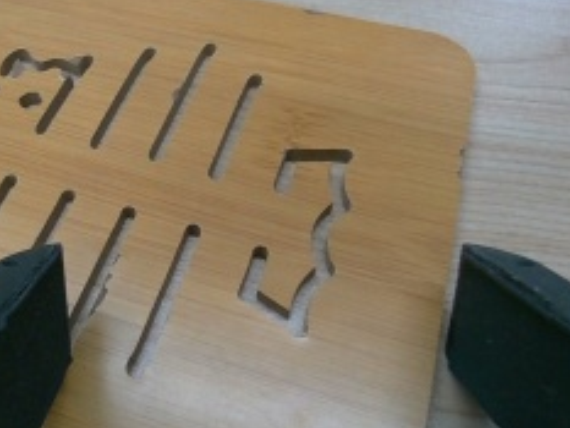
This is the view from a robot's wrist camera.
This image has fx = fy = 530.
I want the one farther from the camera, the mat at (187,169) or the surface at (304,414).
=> The mat at (187,169).
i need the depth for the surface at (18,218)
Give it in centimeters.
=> Estimated at 11.5cm.
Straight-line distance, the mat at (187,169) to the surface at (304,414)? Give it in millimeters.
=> Just about 61mm.
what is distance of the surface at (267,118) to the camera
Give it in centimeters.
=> Somewhere near 13.6cm.
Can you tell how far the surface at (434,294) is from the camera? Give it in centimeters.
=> It's roughly 11.3cm from the lens.
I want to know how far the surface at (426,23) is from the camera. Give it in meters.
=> The camera is 0.160m from the surface at (426,23).
